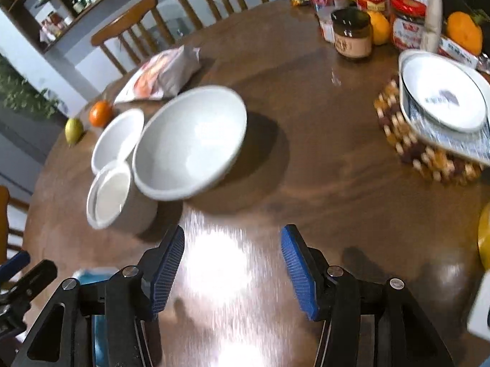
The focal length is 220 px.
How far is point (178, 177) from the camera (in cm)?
26.0
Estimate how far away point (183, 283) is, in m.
0.208
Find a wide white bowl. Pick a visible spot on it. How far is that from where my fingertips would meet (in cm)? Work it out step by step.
Where the fingertips would meet: pixel (235, 232), depth ≈ 12.9 cm
Wide white bowl: pixel (192, 139), depth ≈ 28.0 cm
Ahead = object depth - fingertip depth = 28.0 - 12.9 = 15.1 cm
Right of the fingertips ≈ -5.4 cm
Down from the fingertips ≈ -7.9 cm
Straight-line distance = √(ahead² + right² + down²) = √(15.1² + (-5.4)² + (-7.9)²) = 17.9 cm
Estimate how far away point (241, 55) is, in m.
0.366
